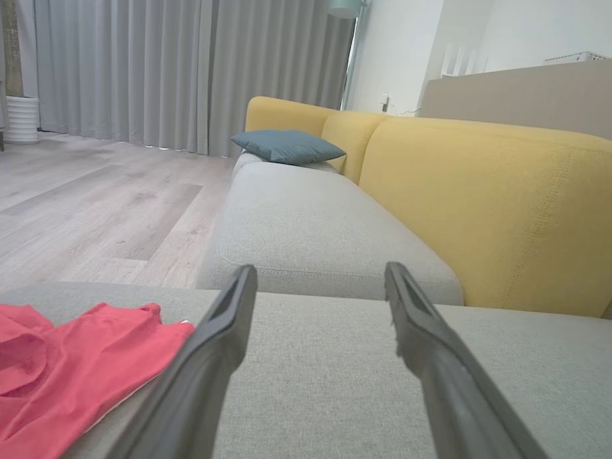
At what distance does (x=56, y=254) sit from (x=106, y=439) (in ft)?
3.974

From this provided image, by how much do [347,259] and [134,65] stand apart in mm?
3569

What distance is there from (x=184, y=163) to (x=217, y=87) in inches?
39.81

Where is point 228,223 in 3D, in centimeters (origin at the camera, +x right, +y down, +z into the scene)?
(-18.2, -1.4, 78.2)

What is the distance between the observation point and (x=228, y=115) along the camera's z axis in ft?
11.663

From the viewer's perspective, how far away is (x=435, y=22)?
171.3 cm

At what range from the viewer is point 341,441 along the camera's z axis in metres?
0.244

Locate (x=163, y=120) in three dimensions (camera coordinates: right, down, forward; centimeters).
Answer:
(-147.3, -112.5, 346.1)

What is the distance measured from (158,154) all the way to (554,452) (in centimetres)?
348.0

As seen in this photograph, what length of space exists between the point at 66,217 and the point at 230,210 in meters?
1.061

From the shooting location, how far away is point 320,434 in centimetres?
24.7

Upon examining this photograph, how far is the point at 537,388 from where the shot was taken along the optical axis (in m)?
0.324

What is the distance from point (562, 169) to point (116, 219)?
1682 mm

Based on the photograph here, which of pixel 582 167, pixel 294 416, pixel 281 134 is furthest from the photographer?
pixel 281 134

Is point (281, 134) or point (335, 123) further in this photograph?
point (335, 123)

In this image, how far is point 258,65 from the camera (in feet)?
11.254

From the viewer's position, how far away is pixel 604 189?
0.575 m

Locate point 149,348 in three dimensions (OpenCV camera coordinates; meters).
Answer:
(-0.144, 0.110, 0.298)

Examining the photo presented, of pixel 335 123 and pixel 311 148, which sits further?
pixel 335 123

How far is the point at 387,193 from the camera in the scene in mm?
1287

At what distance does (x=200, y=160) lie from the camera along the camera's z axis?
10.606ft

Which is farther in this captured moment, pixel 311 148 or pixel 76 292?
pixel 311 148

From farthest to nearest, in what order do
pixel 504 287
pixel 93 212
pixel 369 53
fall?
pixel 369 53 → pixel 93 212 → pixel 504 287
